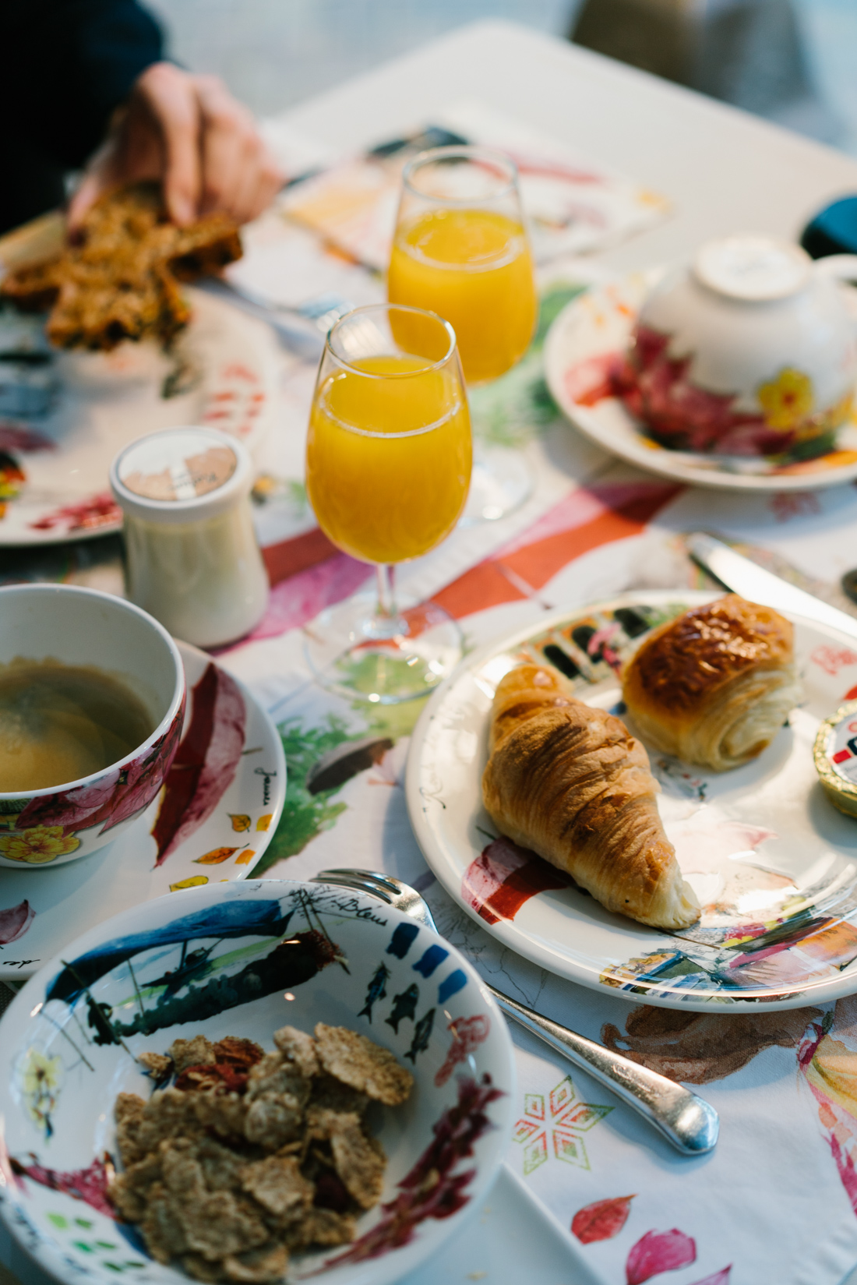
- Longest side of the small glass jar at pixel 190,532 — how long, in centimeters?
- 8.3 centimeters
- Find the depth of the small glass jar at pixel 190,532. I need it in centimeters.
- 55.3 centimeters
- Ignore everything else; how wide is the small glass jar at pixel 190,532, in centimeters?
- 4.9 centimeters
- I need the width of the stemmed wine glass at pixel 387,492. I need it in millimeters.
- 57 millimeters
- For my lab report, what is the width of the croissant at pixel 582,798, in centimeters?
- 5.1 centimeters
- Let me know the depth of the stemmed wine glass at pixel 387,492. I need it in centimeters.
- 54.4 centimeters
